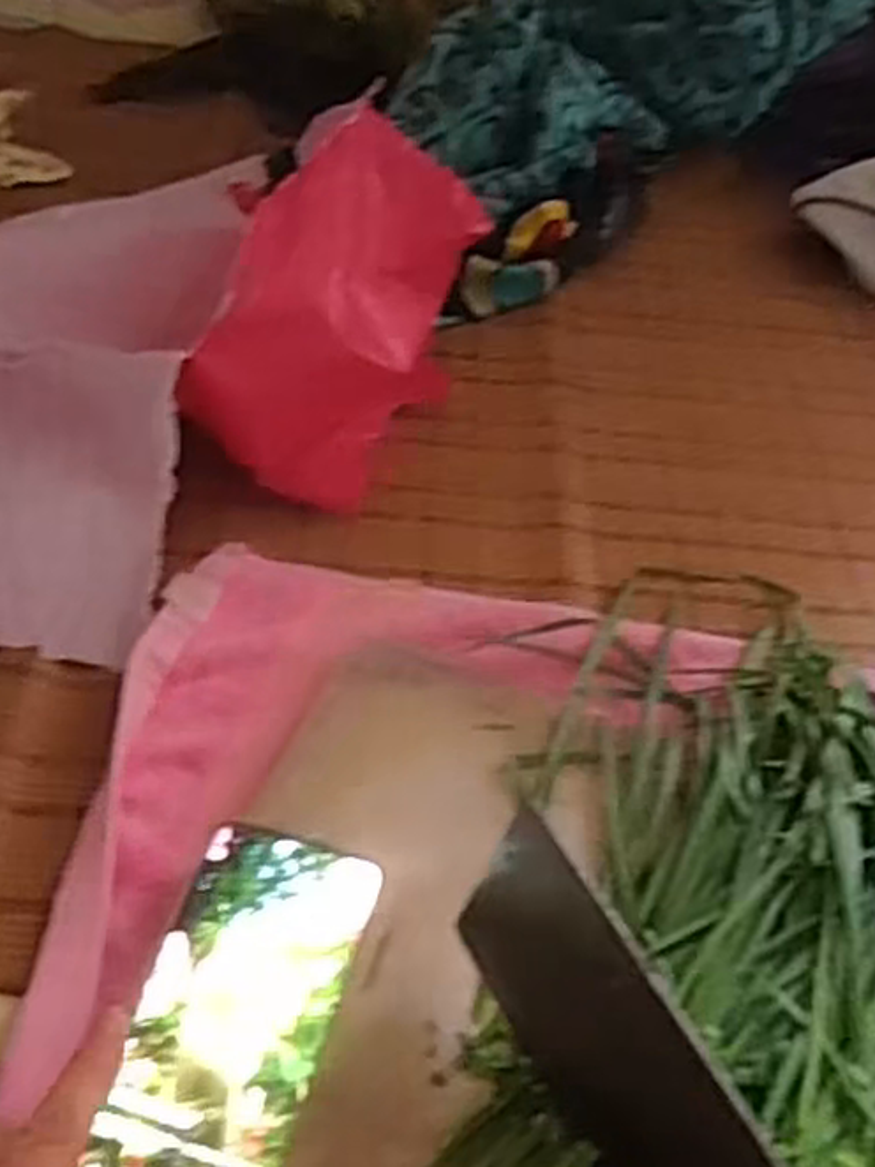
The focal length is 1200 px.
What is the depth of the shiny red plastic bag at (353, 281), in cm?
69.6
